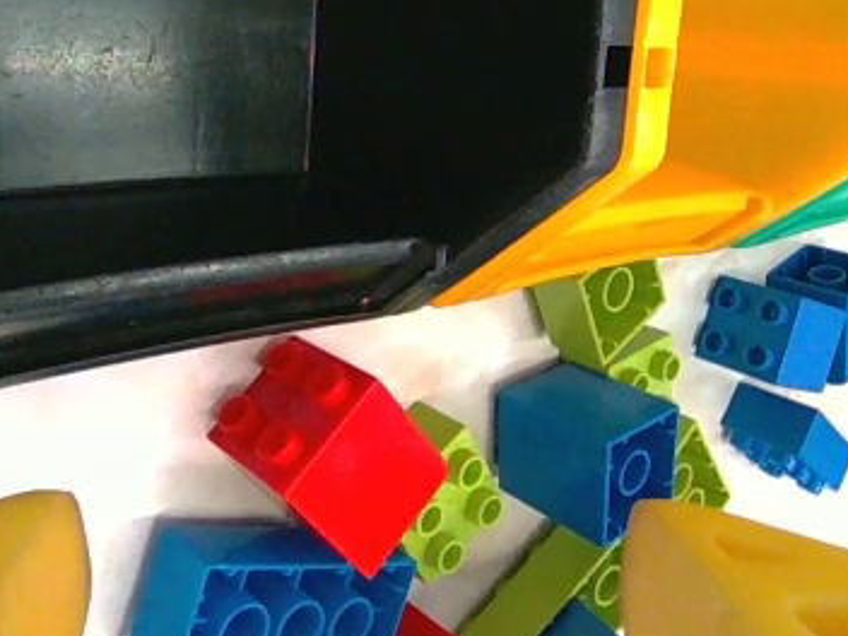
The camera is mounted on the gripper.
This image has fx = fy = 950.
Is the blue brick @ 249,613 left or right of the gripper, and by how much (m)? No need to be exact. 0.02m left
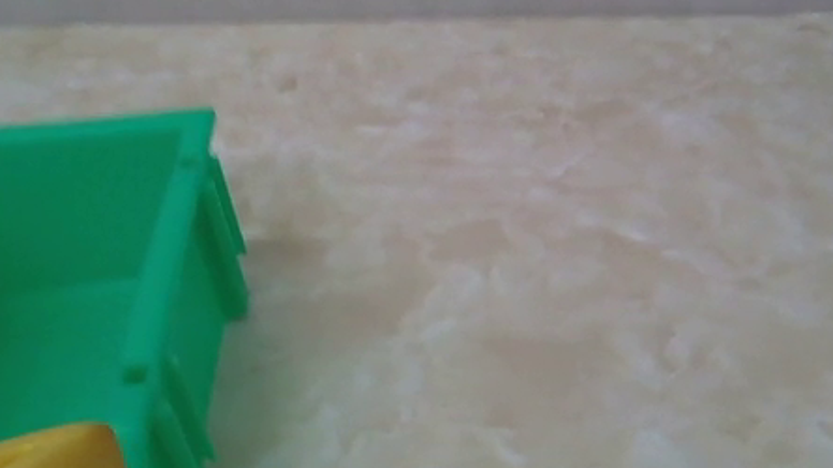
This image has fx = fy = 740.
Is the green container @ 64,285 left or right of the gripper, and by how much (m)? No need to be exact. 0.18m left
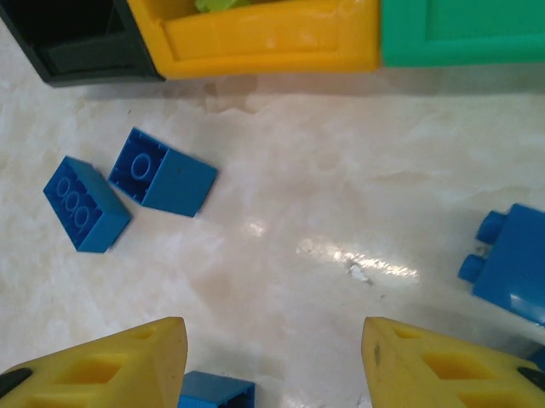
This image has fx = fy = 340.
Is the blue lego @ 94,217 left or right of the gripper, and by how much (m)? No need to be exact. 0.11m left
